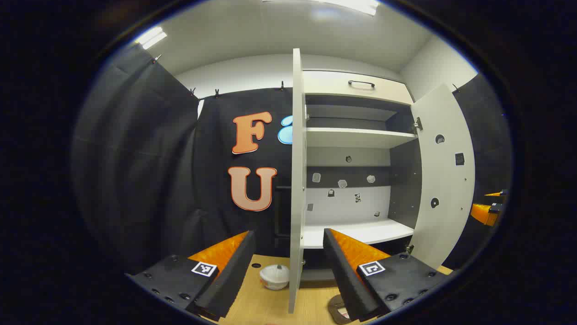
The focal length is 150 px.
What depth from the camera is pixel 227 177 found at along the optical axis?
88.0cm

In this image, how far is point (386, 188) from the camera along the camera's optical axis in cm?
65.7

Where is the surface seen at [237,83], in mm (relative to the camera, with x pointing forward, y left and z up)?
(1016, 429, 755)

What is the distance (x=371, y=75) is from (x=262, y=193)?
94.1cm

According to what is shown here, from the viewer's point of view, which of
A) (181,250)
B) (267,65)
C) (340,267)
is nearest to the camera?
(340,267)

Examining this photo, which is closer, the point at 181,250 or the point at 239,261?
the point at 239,261

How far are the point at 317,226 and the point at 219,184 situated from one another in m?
0.665

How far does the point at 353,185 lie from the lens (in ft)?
2.294

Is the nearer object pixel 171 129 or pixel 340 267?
pixel 340 267

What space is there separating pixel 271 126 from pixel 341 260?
2.982 ft

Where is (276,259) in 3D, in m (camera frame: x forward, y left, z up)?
(0.728, 0.077, -0.685)

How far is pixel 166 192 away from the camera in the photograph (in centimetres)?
66.0

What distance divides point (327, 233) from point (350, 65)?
5.571 feet

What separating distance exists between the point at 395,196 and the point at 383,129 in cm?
43.6

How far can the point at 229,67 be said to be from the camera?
3.429ft

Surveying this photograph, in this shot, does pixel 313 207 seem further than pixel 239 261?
Yes

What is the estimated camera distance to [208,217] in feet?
2.782

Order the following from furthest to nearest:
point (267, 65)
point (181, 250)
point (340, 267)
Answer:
point (267, 65), point (181, 250), point (340, 267)

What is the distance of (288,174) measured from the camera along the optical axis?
870 mm

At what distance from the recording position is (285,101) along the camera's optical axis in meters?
0.921

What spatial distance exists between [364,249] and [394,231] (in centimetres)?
55.8

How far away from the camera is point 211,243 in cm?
81.7

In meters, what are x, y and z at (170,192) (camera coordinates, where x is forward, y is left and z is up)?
(0.686, 0.745, -0.208)
